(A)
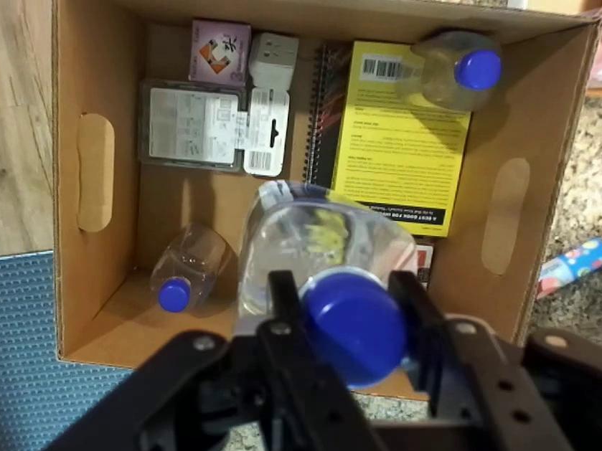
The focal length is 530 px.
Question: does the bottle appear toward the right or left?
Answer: left

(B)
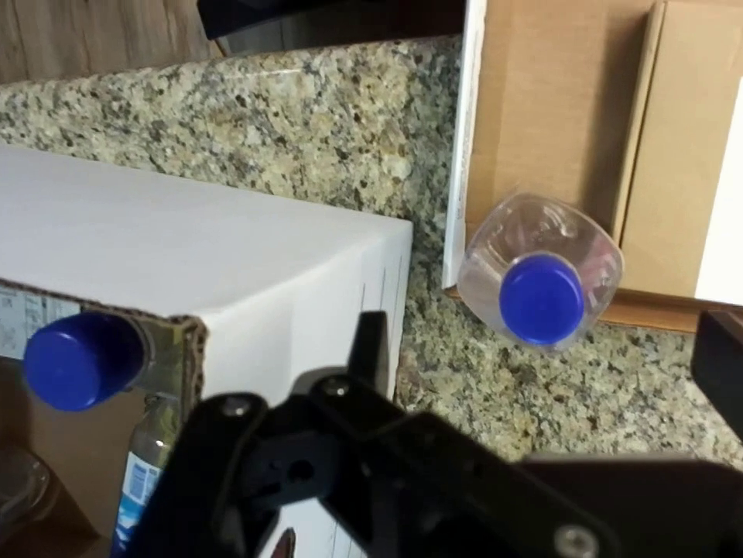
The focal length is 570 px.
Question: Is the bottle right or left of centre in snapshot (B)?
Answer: right

